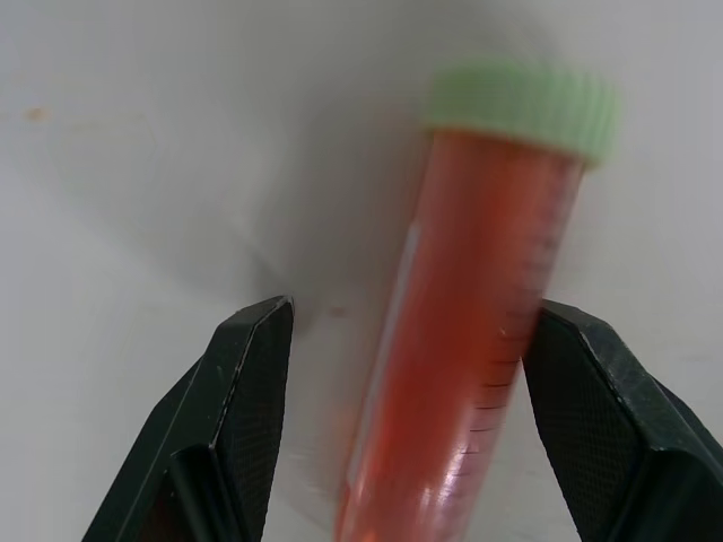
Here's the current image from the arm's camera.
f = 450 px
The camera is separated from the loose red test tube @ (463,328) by eight centimetres.
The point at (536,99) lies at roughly seven centimetres from the camera.
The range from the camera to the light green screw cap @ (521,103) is seven centimetres.
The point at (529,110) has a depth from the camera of seven centimetres.
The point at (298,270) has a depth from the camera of ten centimetres.
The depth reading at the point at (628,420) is six centimetres.
